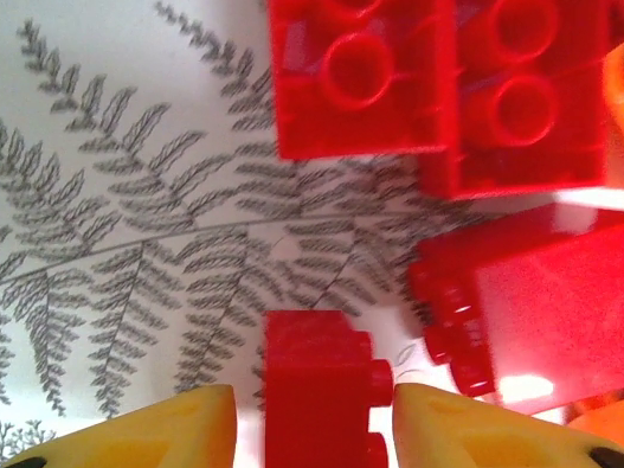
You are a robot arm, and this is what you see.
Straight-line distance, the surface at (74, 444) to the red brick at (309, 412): 4 cm.
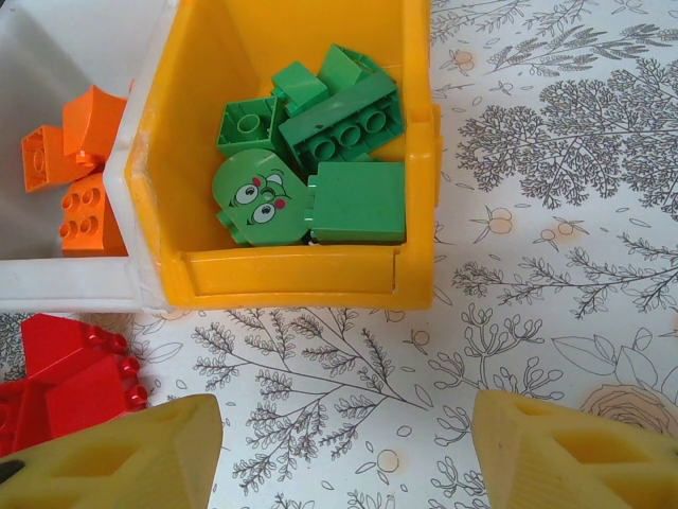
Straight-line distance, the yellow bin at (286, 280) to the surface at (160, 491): 11 cm.
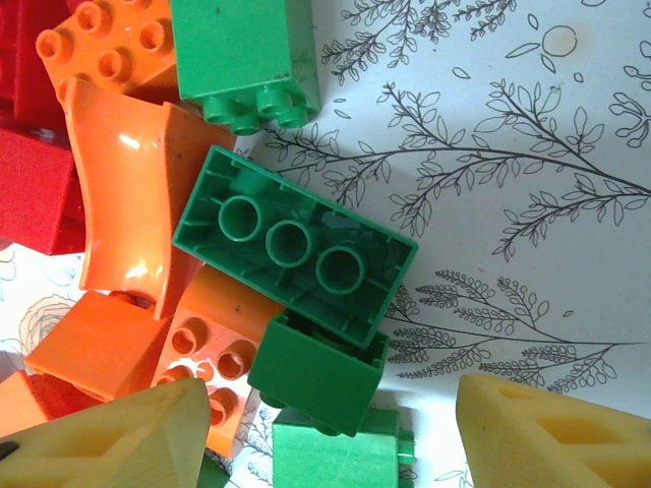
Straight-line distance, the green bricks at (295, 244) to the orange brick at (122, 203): 5 cm.
